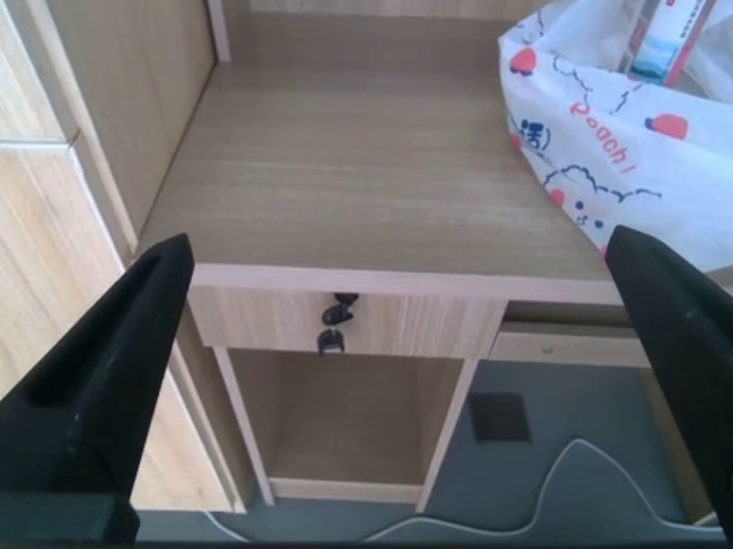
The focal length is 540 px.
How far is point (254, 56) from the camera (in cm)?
63.0
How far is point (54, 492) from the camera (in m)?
0.069
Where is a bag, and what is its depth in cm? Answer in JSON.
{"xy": [660, 161], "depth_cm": 39.7}
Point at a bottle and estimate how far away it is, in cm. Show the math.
Location: (657, 39)
Edges: (642, 5), (699, 33)
Size in pixels = √((699 − 642)² + (33 − 5)²) = 64 px
Physical size ≈ 5.6 cm
Depth = focal length × physical size ÷ size in pixels = 540 × 5.6 ÷ 64 = 47.2 cm
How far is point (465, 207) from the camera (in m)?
0.476
